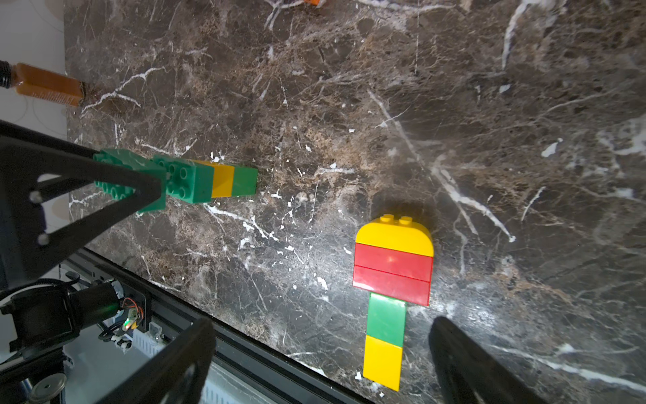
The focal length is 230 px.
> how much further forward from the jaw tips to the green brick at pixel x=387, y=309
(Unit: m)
0.074 meters
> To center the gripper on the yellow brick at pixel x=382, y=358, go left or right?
right
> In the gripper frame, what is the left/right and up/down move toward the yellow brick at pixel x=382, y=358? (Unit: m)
right 0.052 meters, down 0.117 meters
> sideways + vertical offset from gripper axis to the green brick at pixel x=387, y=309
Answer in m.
right 0.055 meters, down 0.077 meters
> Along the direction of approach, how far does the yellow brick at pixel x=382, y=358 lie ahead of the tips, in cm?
5.9 centimeters
